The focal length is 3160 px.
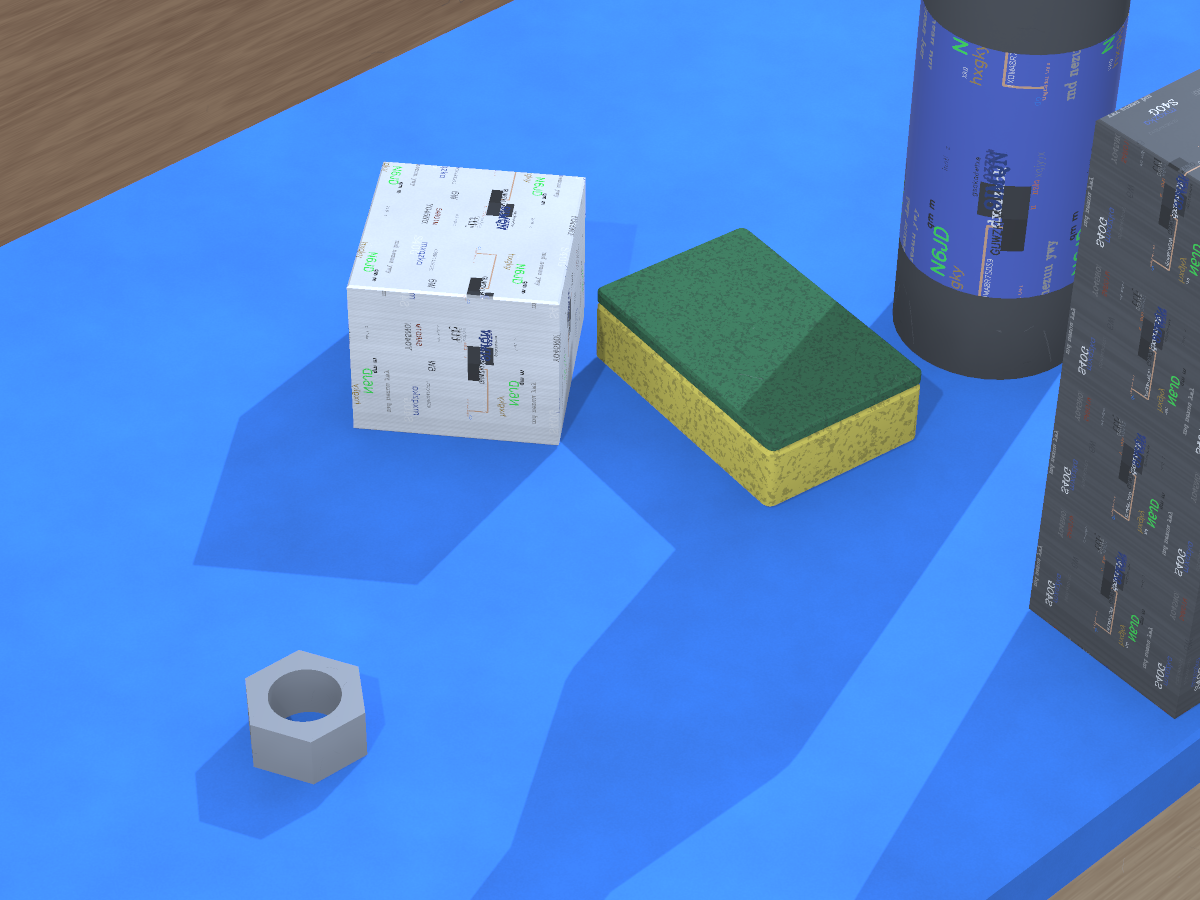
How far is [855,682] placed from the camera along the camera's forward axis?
110.2cm

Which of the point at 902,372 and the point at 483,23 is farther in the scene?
the point at 483,23

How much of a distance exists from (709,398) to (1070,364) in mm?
166

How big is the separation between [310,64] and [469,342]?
48.7 centimetres

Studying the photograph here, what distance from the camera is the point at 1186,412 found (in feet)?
3.335

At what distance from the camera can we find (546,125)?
4.451 feet

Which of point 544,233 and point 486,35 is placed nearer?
point 544,233

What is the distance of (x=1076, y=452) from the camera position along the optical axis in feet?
3.513

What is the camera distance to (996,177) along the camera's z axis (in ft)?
3.832

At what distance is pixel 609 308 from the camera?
1.211 metres

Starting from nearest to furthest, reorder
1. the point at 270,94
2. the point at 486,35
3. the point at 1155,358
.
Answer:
the point at 1155,358 → the point at 486,35 → the point at 270,94

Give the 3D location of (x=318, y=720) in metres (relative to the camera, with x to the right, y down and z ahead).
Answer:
(-0.094, 0.090, 1.056)

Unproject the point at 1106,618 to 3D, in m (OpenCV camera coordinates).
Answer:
(0.175, 0.058, 1.096)

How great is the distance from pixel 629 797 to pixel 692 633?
8.3 centimetres

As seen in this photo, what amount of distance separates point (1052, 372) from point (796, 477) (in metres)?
0.130

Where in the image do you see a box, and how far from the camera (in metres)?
[467,303], 1.156 metres

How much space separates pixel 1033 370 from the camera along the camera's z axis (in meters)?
1.230

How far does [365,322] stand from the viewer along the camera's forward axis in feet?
3.830
